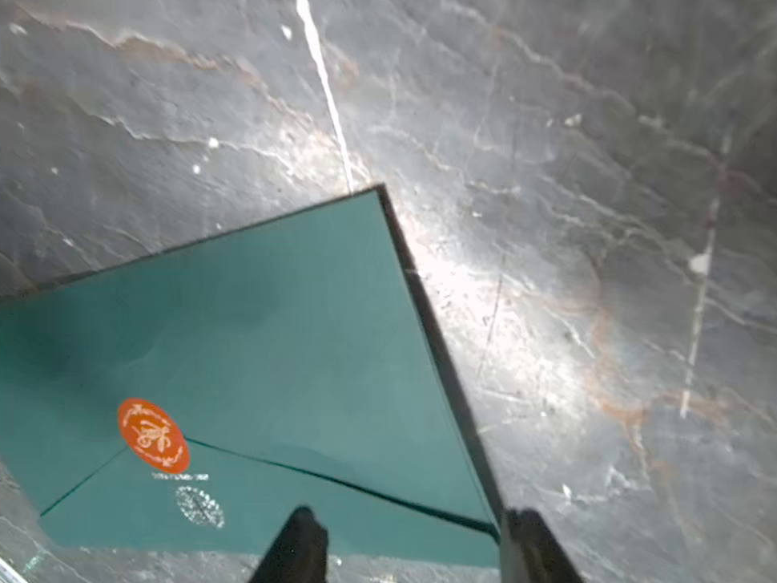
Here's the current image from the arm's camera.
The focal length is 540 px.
Which side of the fingers is the orange round seal at (153, 435) on, and how far over? left by 3.7 in
The green envelope at (227, 382), left or right of the fingertips, and how much? left by 2.4 in
How far does the TCP still need to travel forward to reach the level of the green envelope at (227, 382)? around 2.5 in
